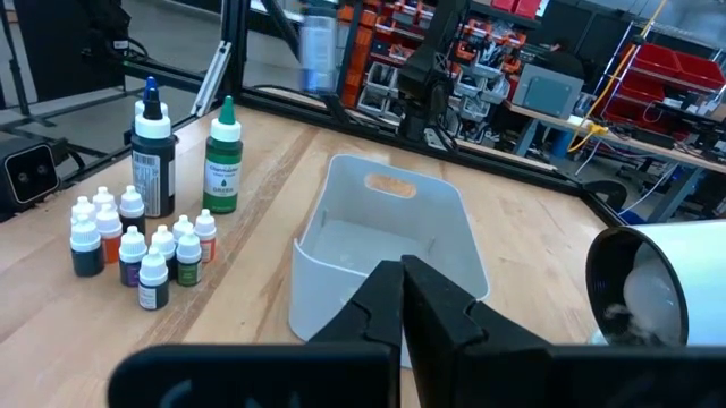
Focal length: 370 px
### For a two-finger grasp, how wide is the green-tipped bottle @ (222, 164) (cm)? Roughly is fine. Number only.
3

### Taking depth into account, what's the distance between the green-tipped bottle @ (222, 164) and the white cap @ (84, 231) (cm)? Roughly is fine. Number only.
13

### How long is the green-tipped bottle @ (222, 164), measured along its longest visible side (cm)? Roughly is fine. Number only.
12

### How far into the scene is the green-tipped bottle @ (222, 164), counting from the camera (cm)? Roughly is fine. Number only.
36

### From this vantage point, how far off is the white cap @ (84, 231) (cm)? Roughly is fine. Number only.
26

